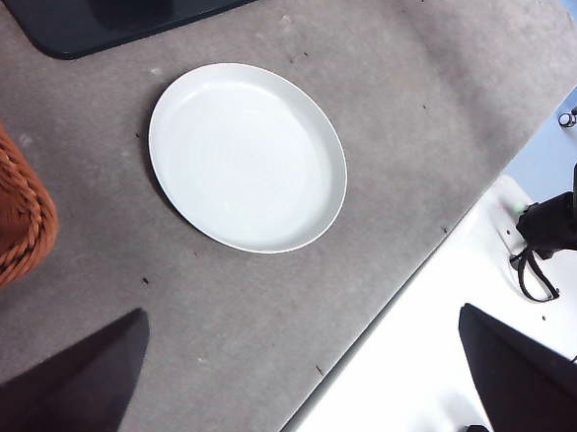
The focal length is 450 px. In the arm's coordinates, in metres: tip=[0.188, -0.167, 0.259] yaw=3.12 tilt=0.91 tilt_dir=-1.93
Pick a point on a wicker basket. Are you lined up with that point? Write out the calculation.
Wicker basket: pixel (20, 224)
Spot straight below the gripper: (173, 397)
Gap right in the image ~ -0.110 m
Gap up in the image ~ 0.087 m
Image right, in the arm's axes = (cos(yaw), sin(yaw)) = (cos(3.12), sin(3.12)) = (-1.000, 0.022)
Image up, in the arm's axes = (-sin(yaw), cos(yaw)) = (-0.022, -1.000)
Move = gap right * image right + gap up * image up = -0.110 * (-1.000, 0.022) + 0.087 * (-0.022, -1.000) = (0.108, -0.089) m
Goal = tip + move = (0.188, -0.167) + (0.108, -0.089) = (0.296, -0.256) m
Distance to move = sqrt(0.108**2 + (-0.089)**2) = 0.140 m
Lined up (within 0.02 m)? 0.140 >= 0.02, so no
